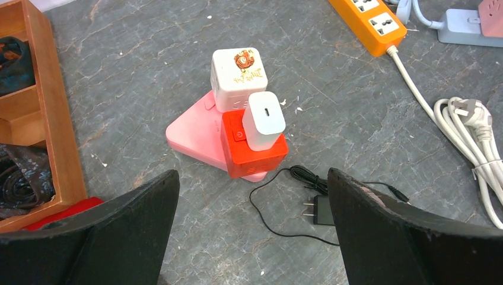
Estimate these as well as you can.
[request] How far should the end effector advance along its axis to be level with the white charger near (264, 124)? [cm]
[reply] 7.3
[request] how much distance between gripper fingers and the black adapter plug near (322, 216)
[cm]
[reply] 18.3
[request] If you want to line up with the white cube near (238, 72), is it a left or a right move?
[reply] left
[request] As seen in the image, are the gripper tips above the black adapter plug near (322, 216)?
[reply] yes
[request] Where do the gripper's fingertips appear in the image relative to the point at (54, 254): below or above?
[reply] above
